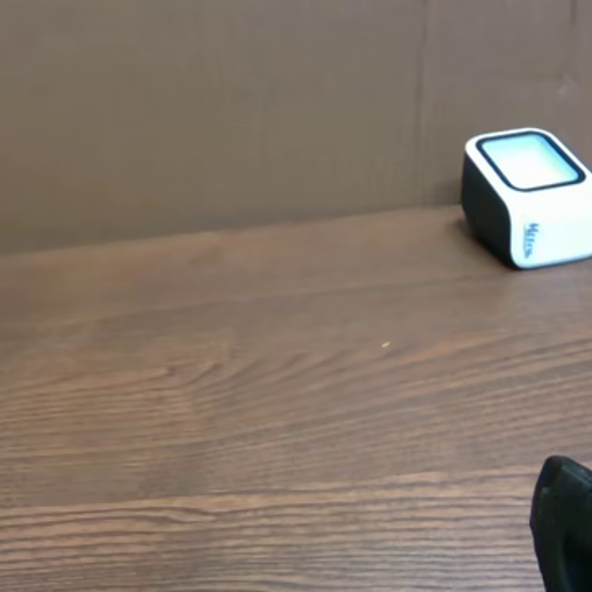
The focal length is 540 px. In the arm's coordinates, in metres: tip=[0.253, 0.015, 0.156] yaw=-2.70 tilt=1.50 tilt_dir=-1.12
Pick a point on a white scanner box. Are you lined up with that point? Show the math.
White scanner box: at (536, 203)
Where the gripper would land if lowered vertically: below the image
Offset right in the image ≈ 0.233 m
Offset up in the image ≈ 0.354 m
Image right, in the arm's axes = (cos(yaw), sin(yaw)) = (cos(-2.70), sin(-2.70)) = (-0.904, -0.427)
Image up, in the arm's axes = (-sin(yaw), cos(yaw)) = (0.427, -0.904)
Move = offset right × image right + offset up × image up = 0.233 × (-0.904, -0.427) + 0.354 × (0.427, -0.904) = (-0.059, -0.420) m
Target = tip + move = (0.253, 0.015) + (-0.059, -0.420) = (0.194, -0.405) m
Distance to move = √((-0.059)² + (-0.420)²) = 0.424 m
Lined up (within 0.02 m)? 0.424 ≥ 0.02, so no
